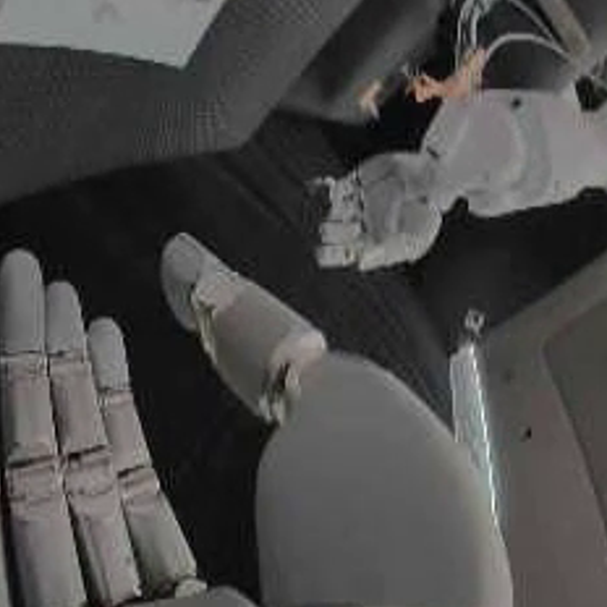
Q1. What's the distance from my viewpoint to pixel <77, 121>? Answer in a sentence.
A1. It's roughly 11.9 in from the lens.

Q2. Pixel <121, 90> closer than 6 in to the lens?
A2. No.

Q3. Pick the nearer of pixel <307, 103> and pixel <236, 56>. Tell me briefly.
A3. Pixel <236, 56>.

